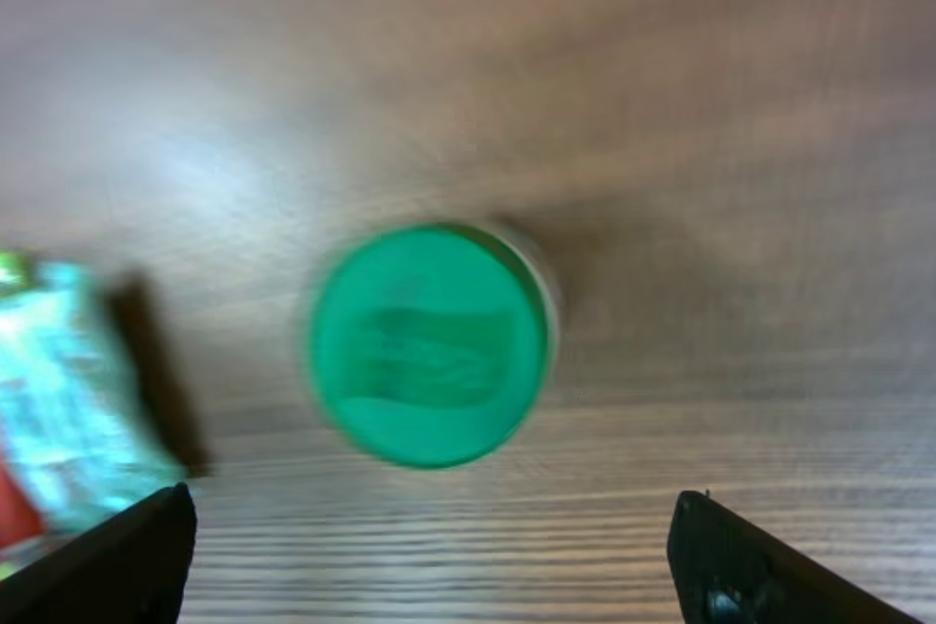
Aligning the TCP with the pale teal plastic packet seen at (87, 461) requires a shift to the left.
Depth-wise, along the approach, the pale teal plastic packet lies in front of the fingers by 5.3 inches.
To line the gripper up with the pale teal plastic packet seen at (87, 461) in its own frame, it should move 6.3 inches left and 4.0 inches down.
